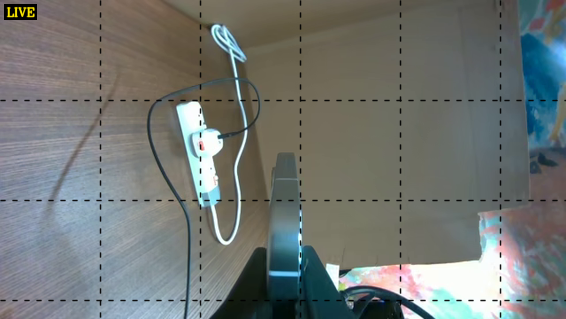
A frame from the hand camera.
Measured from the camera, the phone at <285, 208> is 78 mm away.
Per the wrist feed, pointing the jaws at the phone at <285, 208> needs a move up.
